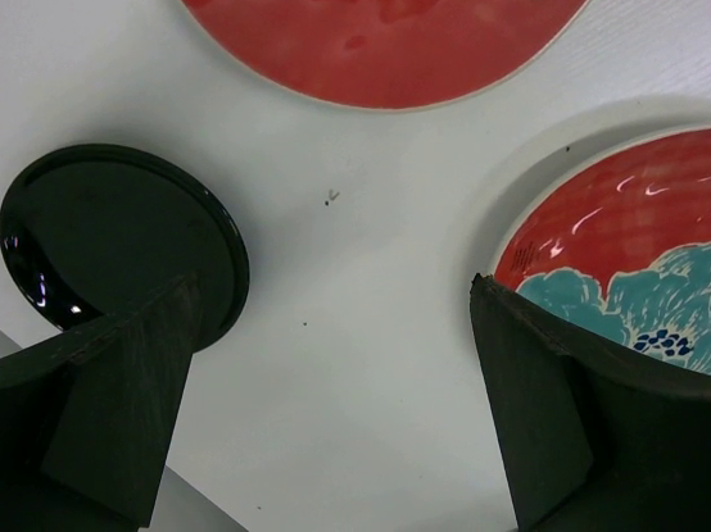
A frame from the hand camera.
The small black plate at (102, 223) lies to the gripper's left.
